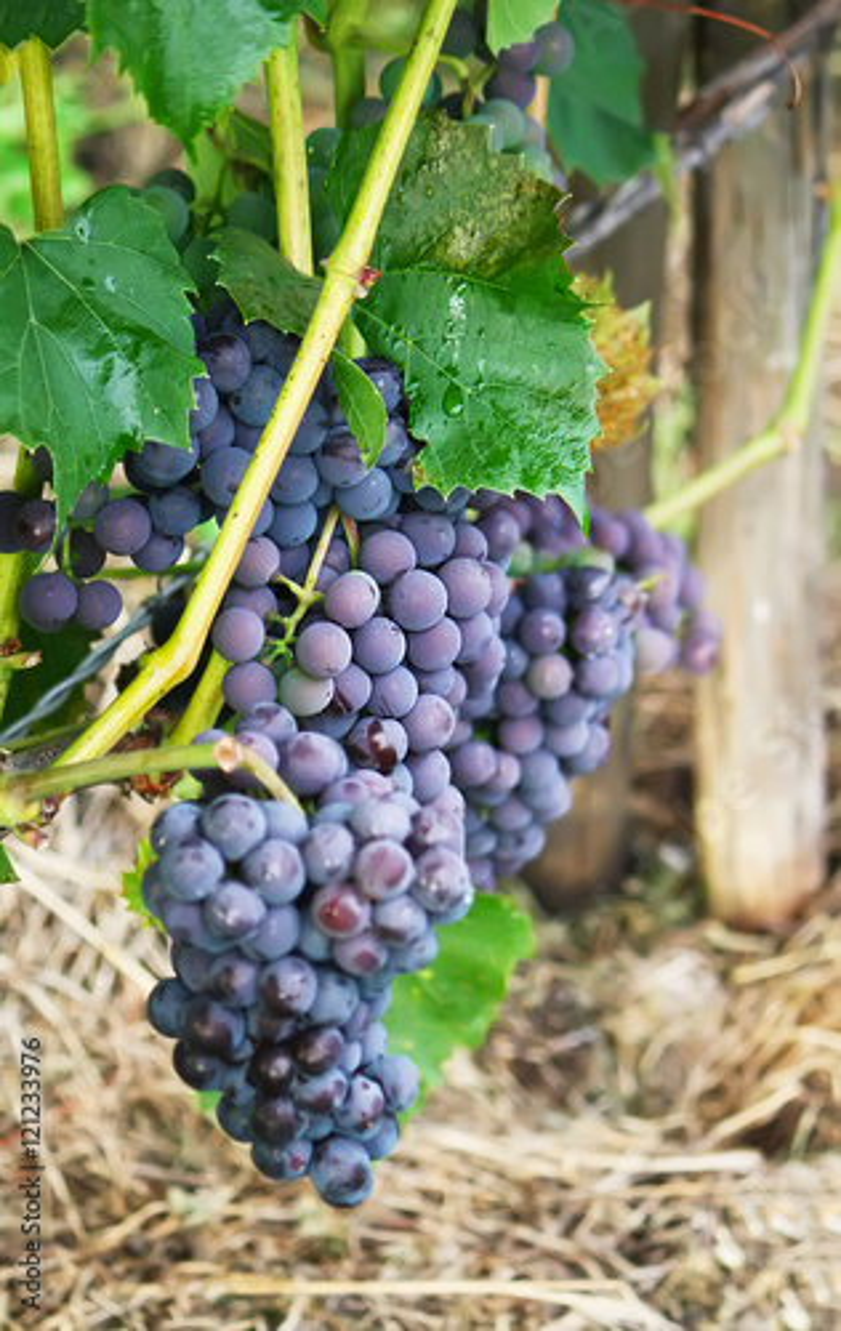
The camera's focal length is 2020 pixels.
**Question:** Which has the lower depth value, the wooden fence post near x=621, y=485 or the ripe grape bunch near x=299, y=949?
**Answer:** The ripe grape bunch.

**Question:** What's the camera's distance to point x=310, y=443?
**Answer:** 669 millimetres.

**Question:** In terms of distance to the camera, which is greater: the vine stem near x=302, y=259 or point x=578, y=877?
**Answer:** Point x=578, y=877.

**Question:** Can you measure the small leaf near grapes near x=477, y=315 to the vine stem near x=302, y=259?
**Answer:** 63 millimetres.

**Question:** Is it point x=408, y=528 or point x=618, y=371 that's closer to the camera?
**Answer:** Point x=408, y=528.

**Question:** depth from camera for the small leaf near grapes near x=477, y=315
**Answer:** 680 millimetres.

